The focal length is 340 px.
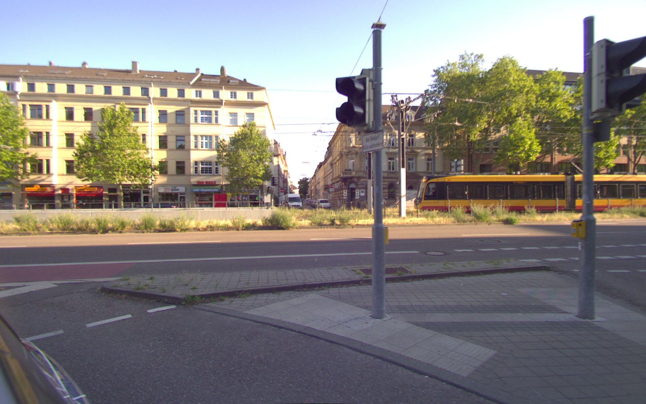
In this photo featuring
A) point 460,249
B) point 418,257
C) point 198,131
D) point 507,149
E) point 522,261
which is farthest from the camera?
point 198,131

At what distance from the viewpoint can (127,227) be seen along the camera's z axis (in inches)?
545

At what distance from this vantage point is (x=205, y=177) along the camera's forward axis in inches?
1801

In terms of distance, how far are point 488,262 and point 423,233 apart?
6.51m

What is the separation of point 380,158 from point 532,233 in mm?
39468

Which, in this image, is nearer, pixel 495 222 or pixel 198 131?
pixel 495 222

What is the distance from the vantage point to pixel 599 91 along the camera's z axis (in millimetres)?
3654

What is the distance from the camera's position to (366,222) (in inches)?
748

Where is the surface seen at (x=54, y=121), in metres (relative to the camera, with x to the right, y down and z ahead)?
(-34.08, -10.04, 43.38)

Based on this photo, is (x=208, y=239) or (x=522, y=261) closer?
(x=522, y=261)

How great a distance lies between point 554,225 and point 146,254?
57.7ft

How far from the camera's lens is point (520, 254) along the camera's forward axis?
8684 millimetres

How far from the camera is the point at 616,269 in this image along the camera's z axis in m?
6.83

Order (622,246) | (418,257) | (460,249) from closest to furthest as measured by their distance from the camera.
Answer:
(418,257) < (460,249) < (622,246)

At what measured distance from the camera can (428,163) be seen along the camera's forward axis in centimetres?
5737

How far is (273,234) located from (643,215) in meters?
23.3

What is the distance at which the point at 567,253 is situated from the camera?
867 cm

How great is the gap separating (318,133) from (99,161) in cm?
2563

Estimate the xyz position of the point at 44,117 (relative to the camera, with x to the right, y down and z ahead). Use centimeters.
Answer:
(-3504, -1041, 4303)

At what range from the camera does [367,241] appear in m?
11.4

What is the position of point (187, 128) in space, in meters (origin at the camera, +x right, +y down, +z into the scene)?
(-17.96, -9.61, 46.05)

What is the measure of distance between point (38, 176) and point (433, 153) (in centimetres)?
5214
